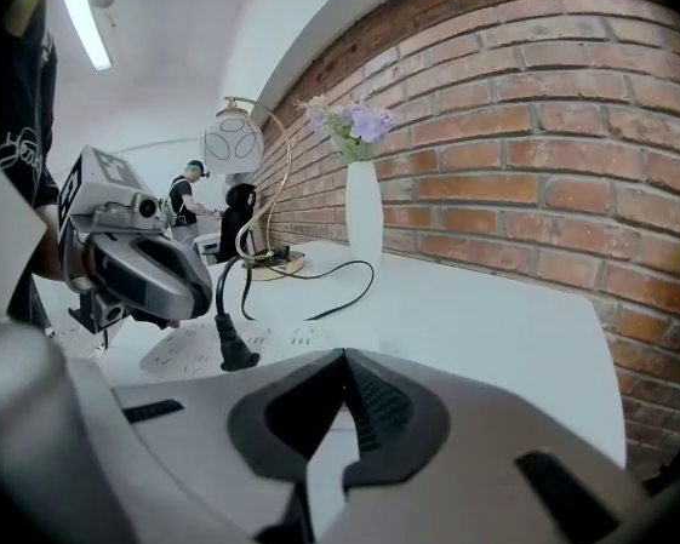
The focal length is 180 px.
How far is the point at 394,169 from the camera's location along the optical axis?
1.258 ft

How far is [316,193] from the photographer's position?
0.674 m

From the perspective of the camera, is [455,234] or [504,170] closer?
[504,170]

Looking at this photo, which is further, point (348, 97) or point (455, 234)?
point (348, 97)

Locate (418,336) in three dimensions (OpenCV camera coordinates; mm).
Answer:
(86, 71, 186)

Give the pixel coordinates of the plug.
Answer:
[235,351]

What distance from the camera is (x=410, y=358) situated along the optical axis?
16.1cm

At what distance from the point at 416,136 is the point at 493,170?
17.6 centimetres

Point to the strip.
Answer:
[300, 342]

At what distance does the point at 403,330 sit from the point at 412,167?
1.116 feet

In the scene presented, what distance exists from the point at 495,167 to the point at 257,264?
19.61 inches

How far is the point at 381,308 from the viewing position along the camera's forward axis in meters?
0.246

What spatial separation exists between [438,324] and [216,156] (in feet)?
1.453

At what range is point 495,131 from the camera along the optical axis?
19.7cm

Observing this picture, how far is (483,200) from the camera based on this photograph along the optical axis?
259 mm

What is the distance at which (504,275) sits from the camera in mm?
263

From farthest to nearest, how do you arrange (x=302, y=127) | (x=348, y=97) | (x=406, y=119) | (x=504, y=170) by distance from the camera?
(x=302, y=127)
(x=348, y=97)
(x=406, y=119)
(x=504, y=170)

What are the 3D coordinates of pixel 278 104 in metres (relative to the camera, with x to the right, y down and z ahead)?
(-0.320, -0.844, 0.694)

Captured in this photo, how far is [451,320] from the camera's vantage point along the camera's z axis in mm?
199
